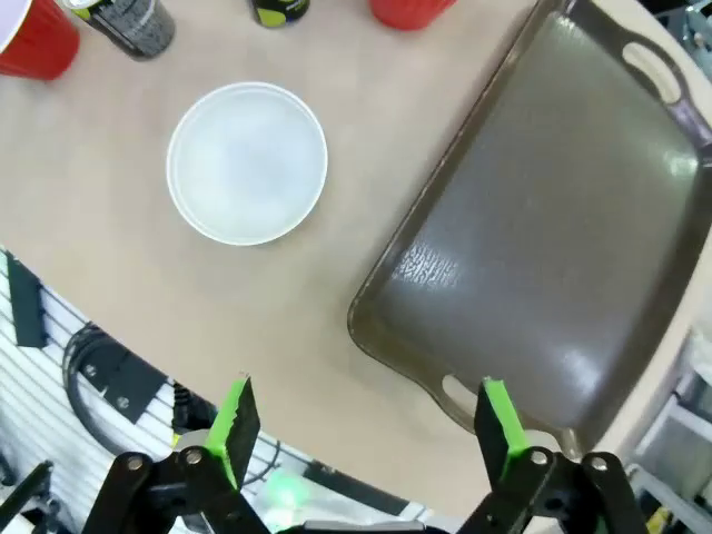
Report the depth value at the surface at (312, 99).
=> 11.8 in
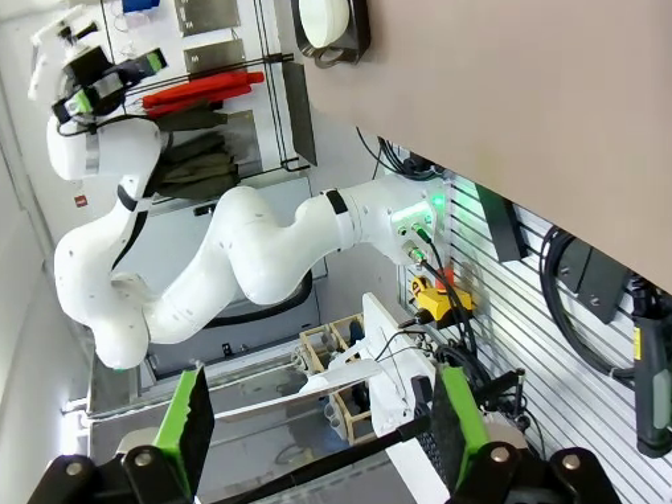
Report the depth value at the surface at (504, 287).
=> 29.8 in
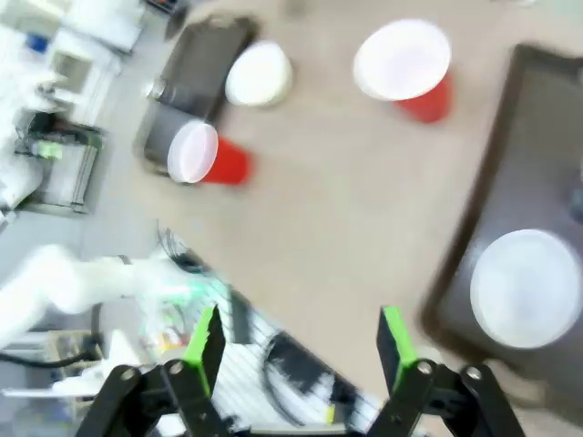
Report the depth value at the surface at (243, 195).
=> 22.2 in
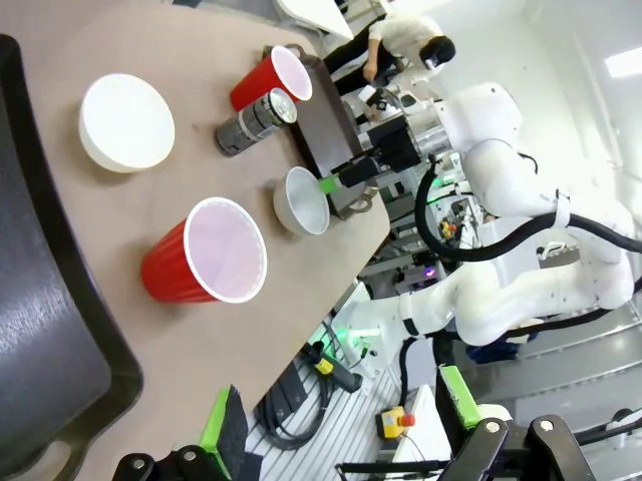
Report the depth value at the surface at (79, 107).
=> 12.9 in
